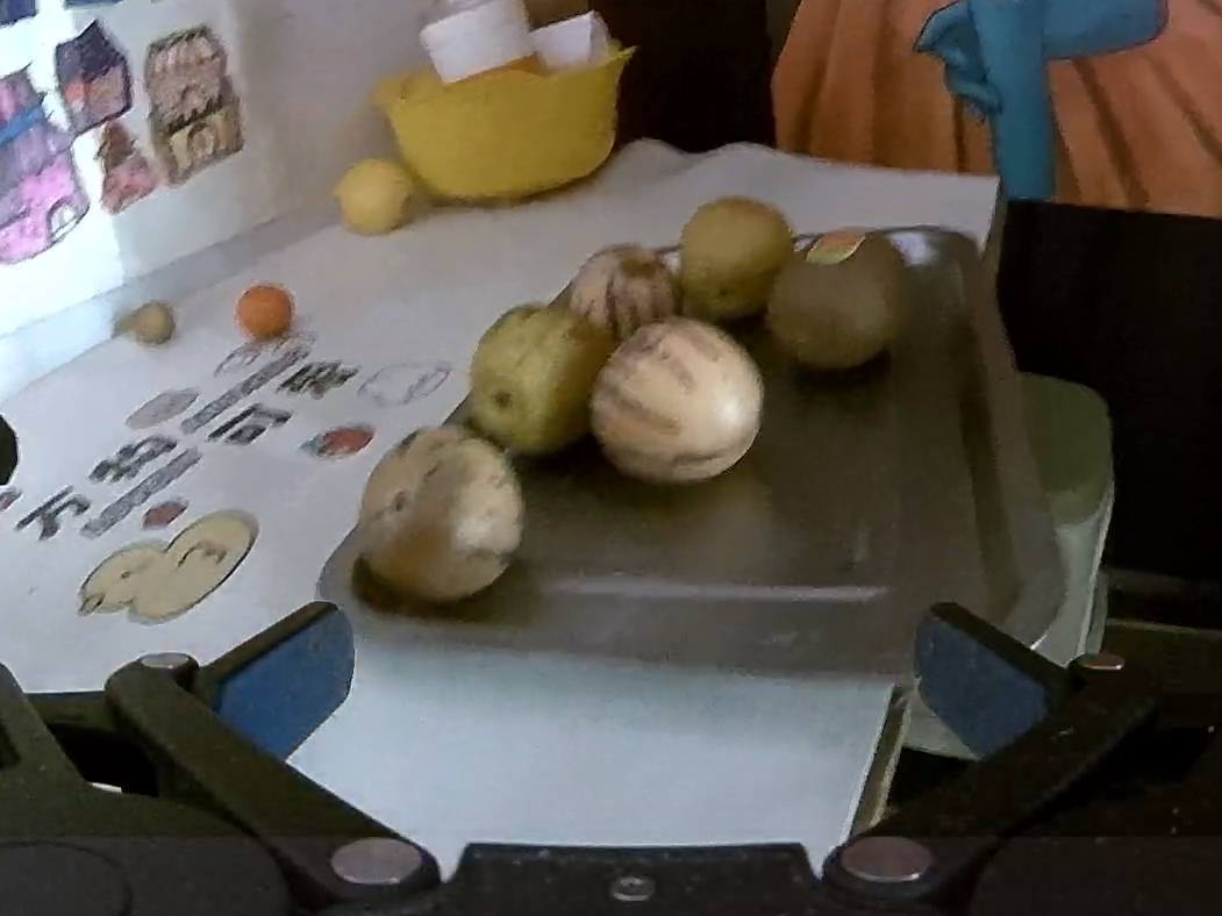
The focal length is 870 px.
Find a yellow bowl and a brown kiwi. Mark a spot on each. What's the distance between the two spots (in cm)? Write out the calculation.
Yellow bowl: at (504, 137), depth ≈ 59.9 cm
Brown kiwi: at (840, 295), depth ≈ 31.2 cm
Gap in the image plane ≈ 22.6 cm
Depth gap = 59.9 - 31.2 = 28.7 cm
Distance = sqrt(gap in the image plane^2 + depth gap^2) = sqrt(22.6^2 + 28.7^2) = 36.5 cm
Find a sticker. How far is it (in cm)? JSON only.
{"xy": [155, 584], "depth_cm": 26.5}
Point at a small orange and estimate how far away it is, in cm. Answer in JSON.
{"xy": [264, 310], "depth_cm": 45.4}
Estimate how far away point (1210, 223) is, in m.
0.74
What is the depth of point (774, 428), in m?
0.31
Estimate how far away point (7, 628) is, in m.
0.24
